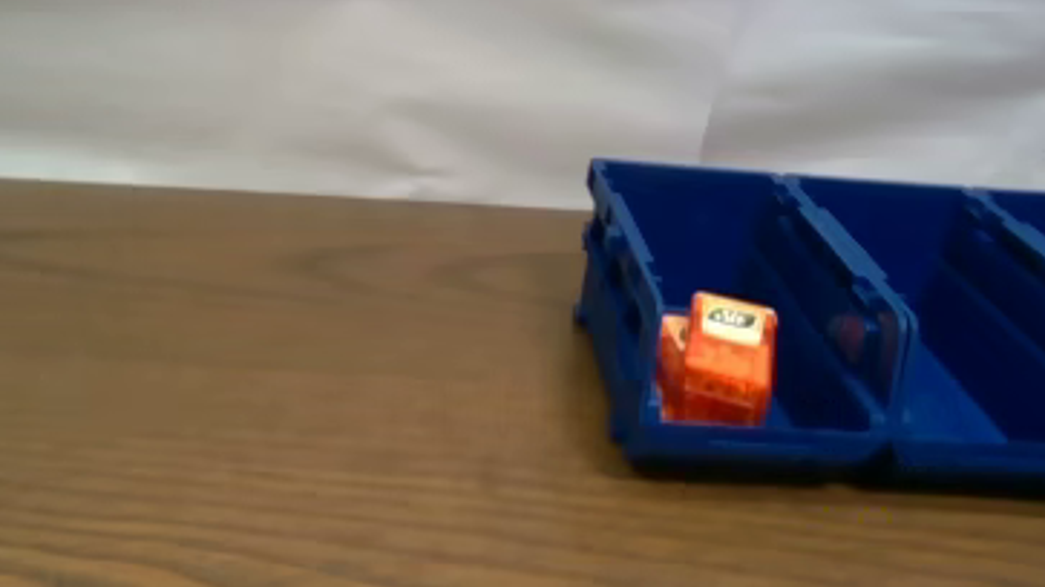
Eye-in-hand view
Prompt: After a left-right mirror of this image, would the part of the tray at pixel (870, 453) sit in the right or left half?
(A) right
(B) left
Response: (B) left

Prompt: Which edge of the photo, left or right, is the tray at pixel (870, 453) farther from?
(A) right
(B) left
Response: (B) left

